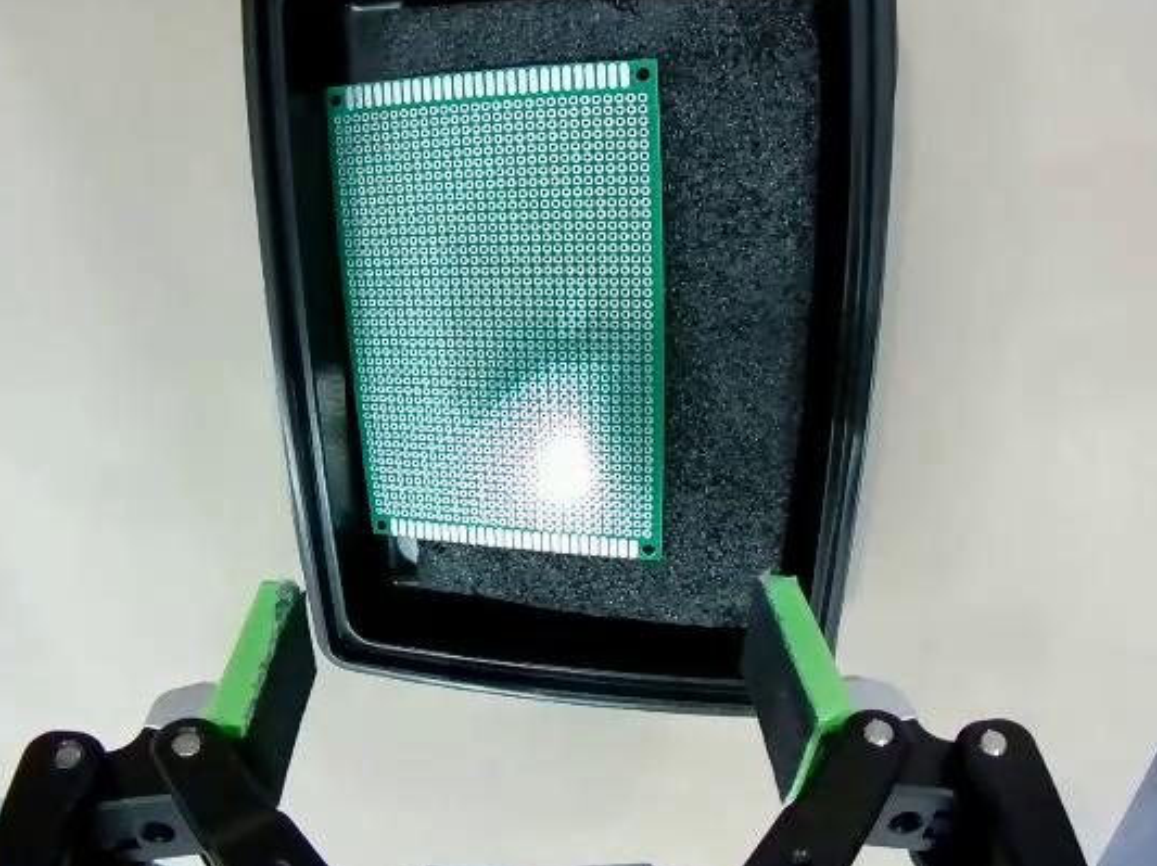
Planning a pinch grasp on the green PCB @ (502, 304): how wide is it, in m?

0.078

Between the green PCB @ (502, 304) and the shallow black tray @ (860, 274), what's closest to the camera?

shallow black tray

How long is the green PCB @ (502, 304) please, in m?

0.121

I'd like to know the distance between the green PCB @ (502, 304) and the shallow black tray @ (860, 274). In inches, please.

3.3

